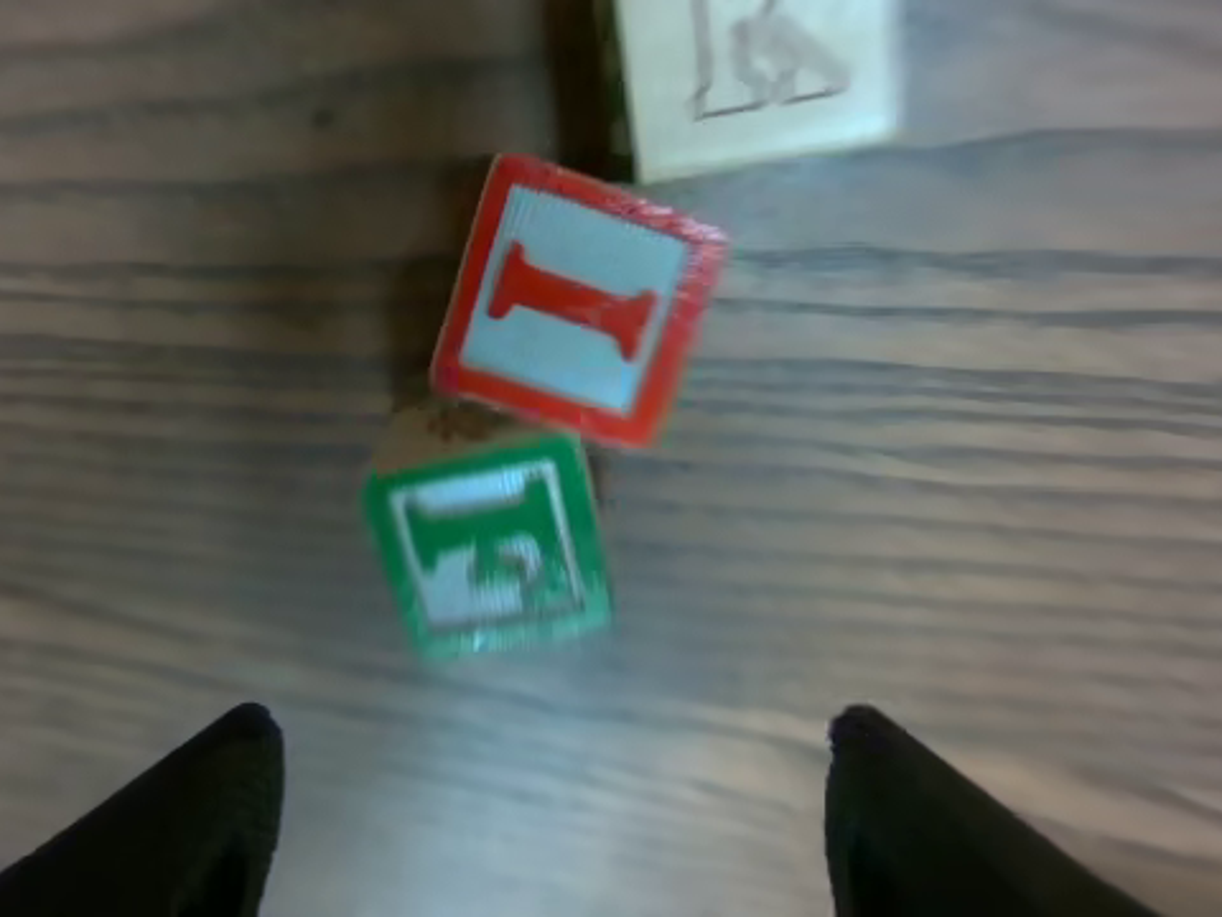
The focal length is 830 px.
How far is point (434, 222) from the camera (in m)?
0.13
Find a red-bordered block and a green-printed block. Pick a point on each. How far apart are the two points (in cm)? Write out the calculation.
Red-bordered block: pixel (579, 296), depth ~ 10.0 cm
Green-printed block: pixel (484, 546), depth ~ 11.1 cm
Gap across the image ~ 3.3 cm
Depth gap = 11.1 - 10.0 = 1.1 cm
Straight-line distance = sqrt(gap across the image**2 + depth gap**2) = sqrt(3.3**2 + 1.1**2) = 3.5 cm
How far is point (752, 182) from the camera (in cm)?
12.4
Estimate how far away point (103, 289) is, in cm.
12.9
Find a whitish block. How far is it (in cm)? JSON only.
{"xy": [757, 80], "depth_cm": 9.2}
